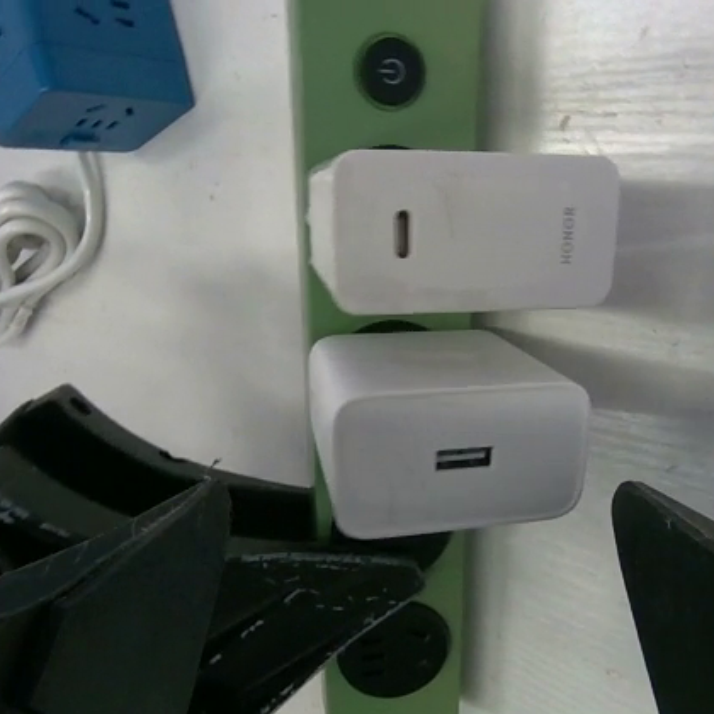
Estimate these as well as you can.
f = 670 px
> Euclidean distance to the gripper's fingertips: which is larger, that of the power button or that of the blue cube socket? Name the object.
the blue cube socket
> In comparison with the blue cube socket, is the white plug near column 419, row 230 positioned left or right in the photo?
right
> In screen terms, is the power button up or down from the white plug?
up
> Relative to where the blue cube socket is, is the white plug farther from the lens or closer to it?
closer
